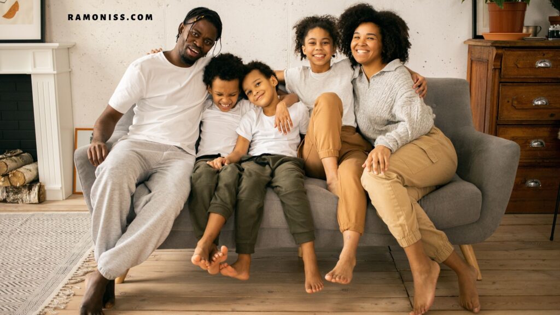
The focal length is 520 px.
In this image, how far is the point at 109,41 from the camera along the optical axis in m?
3.43

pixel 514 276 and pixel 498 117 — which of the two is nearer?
pixel 514 276

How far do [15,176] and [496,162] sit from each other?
112 inches

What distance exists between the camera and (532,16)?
332 centimetres

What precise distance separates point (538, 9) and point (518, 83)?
0.70m

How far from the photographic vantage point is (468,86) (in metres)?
2.54

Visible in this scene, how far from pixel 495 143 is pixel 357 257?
81 cm

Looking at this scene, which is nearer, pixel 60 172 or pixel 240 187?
pixel 240 187

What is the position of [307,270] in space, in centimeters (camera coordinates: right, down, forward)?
(10, 42, 194)

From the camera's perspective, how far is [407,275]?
2.24m

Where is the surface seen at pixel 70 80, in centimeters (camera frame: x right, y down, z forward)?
(-141, -52, 350)

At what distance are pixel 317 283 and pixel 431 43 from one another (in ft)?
6.80

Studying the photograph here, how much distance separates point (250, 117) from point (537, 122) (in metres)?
1.72

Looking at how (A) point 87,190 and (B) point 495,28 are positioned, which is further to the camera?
(B) point 495,28

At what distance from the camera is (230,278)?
7.36 feet

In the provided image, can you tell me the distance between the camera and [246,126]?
238 cm

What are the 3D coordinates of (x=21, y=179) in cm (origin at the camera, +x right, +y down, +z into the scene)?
(-165, 14, 331)

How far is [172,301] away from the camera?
2.03 metres

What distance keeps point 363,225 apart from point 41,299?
1294 mm

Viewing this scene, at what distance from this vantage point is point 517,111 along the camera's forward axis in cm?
297

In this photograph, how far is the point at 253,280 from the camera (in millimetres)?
2207
